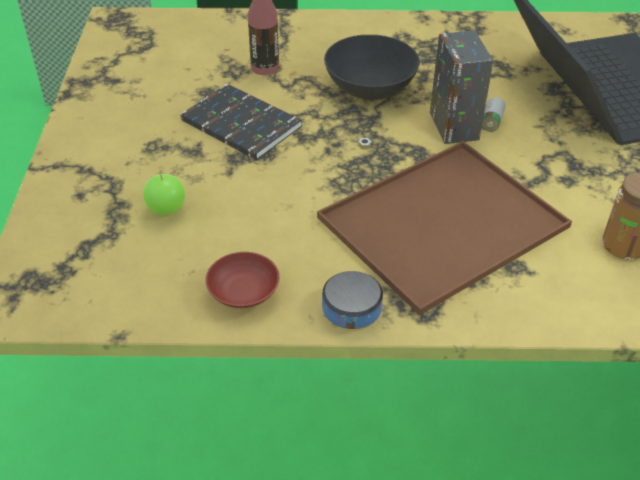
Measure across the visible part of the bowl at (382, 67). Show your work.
Real span: about 17.1 cm
Endpoints: (326, 67), (418, 67)
Span in the image = 418 - 326 = 92 px
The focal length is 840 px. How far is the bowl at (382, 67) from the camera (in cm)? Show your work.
Depth = focal length * real span / span in the image = 840 * 17.1 / 92 = 156.1 cm
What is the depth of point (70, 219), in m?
1.321
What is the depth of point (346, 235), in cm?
129.5
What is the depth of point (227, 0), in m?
3.051
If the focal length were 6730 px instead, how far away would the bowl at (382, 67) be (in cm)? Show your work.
Depth = focal length * real span / span in the image = 6730 * 17.1 / 92 = 1250.9 cm
